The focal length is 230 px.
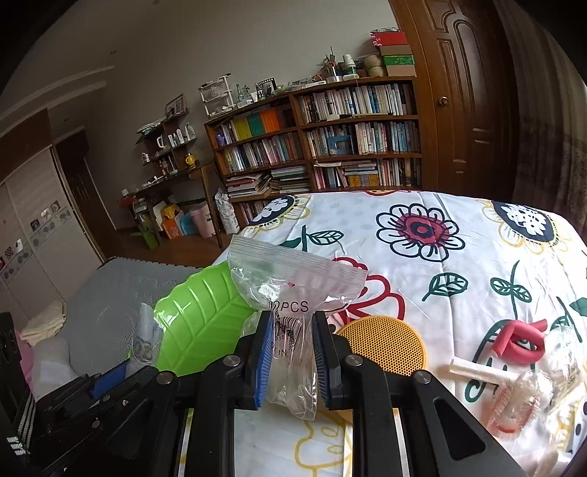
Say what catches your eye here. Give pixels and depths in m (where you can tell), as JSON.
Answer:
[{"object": "green leaf-shaped plastic dish", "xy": [206, 319], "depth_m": 0.286}, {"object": "yellow speaker", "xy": [385, 344], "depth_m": 0.124}, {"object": "clear zip bag", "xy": [293, 290]}, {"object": "floral-print tablecloth", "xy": [458, 279], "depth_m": 0.229}]

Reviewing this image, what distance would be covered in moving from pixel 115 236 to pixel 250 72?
4011mm

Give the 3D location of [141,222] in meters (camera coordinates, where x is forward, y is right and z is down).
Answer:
(2.512, -2.083, -0.483)

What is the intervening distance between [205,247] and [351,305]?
200.2 centimetres

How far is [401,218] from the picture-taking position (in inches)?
13.92

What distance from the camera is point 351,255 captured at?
12.37 inches

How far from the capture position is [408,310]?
222 mm

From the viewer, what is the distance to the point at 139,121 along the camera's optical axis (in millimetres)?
1903

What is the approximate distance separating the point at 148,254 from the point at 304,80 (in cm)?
243.3

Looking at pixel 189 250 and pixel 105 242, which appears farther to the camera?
pixel 105 242

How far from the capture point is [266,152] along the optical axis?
160.6 centimetres

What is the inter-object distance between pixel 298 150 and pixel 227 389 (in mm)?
1659

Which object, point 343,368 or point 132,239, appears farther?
point 132,239

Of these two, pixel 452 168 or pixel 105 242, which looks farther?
pixel 105 242

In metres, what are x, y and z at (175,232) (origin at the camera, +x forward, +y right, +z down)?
(2.399, -1.412, -0.310)

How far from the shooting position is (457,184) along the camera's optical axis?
4.229 ft

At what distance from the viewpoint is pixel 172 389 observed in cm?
5.7

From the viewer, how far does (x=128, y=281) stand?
3.614 feet
